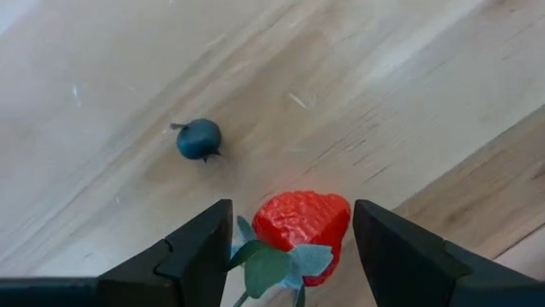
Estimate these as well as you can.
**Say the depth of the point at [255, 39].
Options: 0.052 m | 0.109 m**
0.109 m

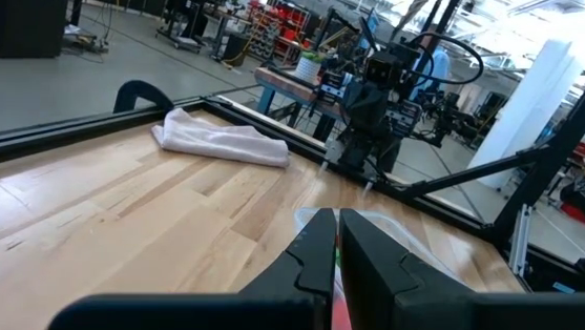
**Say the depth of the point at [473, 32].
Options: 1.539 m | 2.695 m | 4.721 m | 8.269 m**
4.721 m

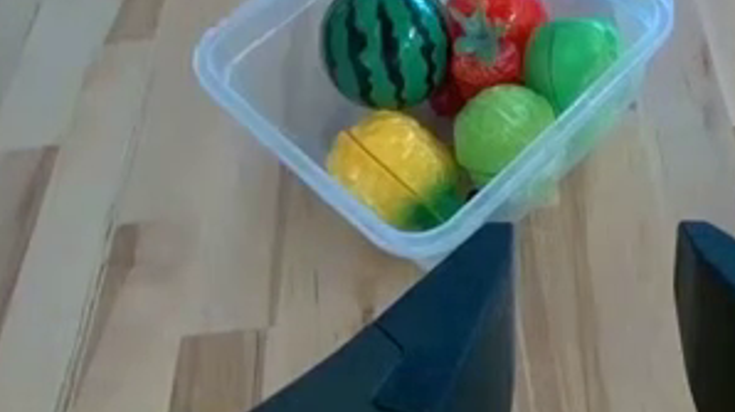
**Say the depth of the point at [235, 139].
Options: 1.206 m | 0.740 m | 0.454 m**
0.454 m

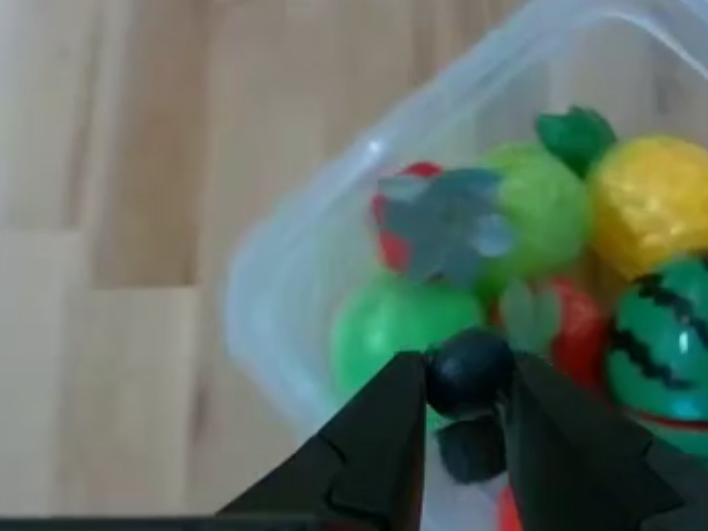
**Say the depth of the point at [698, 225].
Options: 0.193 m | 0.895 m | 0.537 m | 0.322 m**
0.193 m

